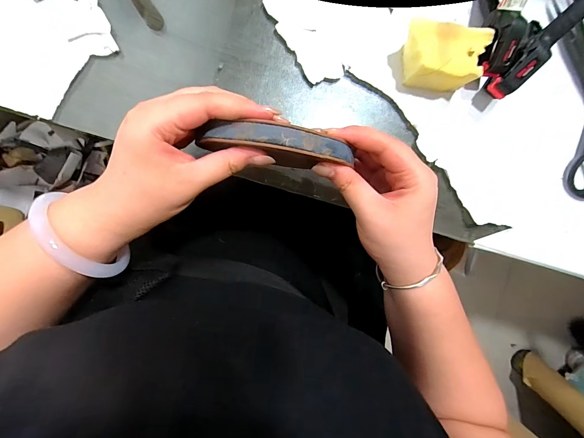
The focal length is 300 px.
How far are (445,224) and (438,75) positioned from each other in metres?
0.17

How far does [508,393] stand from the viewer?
3.879 feet

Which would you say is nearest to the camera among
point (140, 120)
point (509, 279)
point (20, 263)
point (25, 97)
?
point (140, 120)

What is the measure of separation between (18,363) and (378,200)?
264 mm

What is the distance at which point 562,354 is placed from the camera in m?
1.22

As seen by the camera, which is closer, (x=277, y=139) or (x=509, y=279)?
(x=277, y=139)

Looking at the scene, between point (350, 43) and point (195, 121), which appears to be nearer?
point (195, 121)

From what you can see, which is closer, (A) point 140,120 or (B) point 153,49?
(A) point 140,120

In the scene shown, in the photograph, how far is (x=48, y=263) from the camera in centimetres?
22.3

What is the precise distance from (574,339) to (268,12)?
1.59 m

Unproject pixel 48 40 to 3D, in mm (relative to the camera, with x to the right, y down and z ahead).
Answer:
(-239, -175, 292)

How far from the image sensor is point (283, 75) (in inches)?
12.85

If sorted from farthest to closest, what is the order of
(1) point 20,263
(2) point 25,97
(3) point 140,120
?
(2) point 25,97 → (1) point 20,263 → (3) point 140,120

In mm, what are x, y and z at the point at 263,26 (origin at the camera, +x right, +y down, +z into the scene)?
(-30, -207, 320)

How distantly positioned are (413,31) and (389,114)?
3.21 inches

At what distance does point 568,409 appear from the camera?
94.4cm

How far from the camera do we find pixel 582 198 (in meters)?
0.36

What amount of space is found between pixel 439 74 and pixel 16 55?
0.42 m

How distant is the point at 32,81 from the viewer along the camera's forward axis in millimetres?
292

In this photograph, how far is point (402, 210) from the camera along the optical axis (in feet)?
0.77

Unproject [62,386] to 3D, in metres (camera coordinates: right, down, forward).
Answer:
(-0.126, 0.092, 0.163)

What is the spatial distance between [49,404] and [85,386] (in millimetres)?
16

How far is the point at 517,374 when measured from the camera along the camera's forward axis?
1.15 meters
